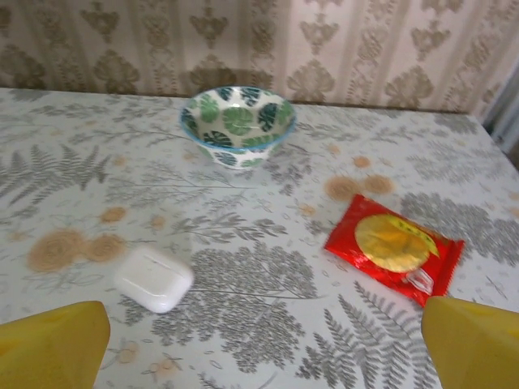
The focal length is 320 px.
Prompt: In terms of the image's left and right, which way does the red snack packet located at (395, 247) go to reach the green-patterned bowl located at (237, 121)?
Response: left

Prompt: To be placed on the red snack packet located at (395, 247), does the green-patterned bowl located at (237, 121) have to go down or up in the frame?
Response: down

